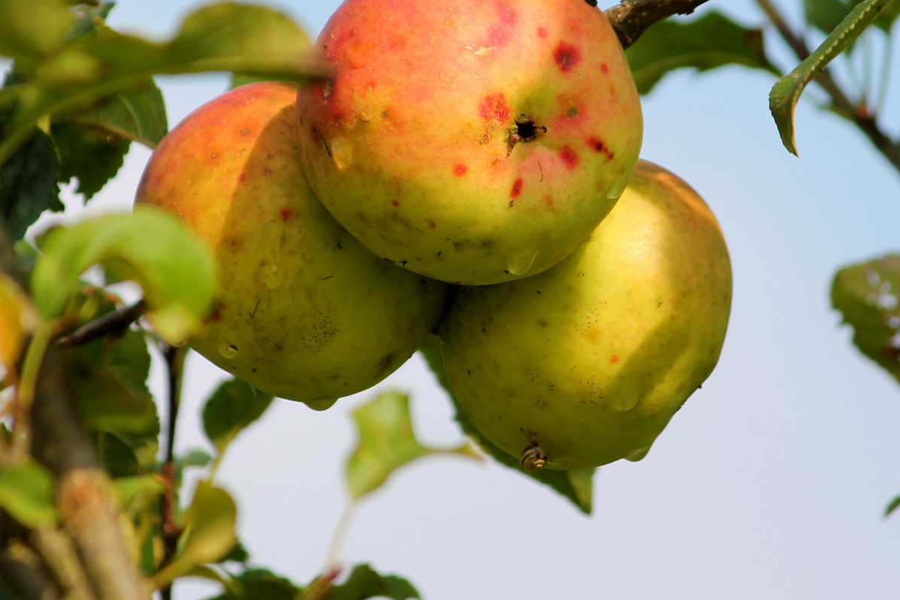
(1) How far away from the viewer does the apple at (469, 115) sit? [cm]
Solution: 33.6
(2) What's the distance from my viewpoint to the yellow apple at (282, 258)? [cm]
Solution: 36.6
(3) Before I go further, how long is the yellow apple at (282, 258)? [cm]
Solution: 7.6
